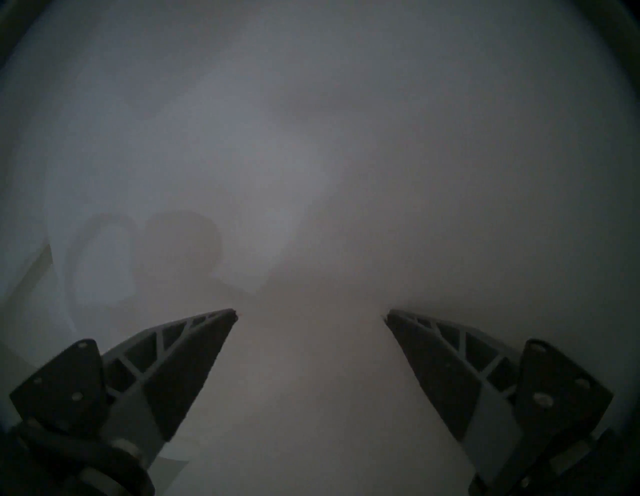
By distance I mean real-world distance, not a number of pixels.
From the spot at (106,113) to the spot at (482,358) it is 35.1 cm.
The spot at (179,381) and the spot at (112,84) sit about 30.5 cm from each other.
The distance from the camera to the spot at (106,113) is 20.8 cm.
From the viewpoint of this photo, the spot at (112,84) is 20.5 cm away.
The distance separating the spot at (191,333) and the spot at (116,353) is roughly 2.5 cm.
The depth of the spot at (442,349) is 7.5 cm.
Looking through the camera, the spot at (179,381) is about 7.1 cm away.
The image puts the spot at (116,353) at a depth of 6.1 cm.
